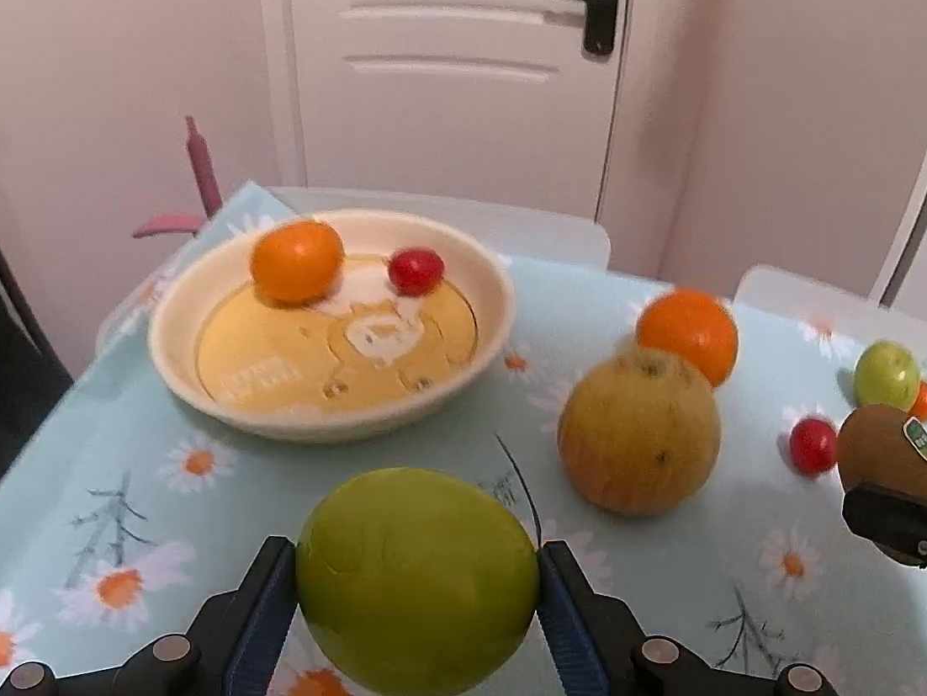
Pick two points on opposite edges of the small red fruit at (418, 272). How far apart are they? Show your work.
True size ≈ 3.4 cm
Endpoints: (388, 272), (444, 272)
Apparent size = 444 - 388 = 56 px
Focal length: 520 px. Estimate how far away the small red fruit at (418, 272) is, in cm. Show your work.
Depth = focal length * true size / apparent size = 520 * 3.4 / 56 = 31.6 cm
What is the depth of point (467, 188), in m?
1.17
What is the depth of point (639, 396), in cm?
18.4
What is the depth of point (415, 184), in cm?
119.6
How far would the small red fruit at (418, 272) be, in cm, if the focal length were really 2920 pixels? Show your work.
Depth = focal length * true size / apparent size = 2920 * 3.4 / 56 = 177.3 cm
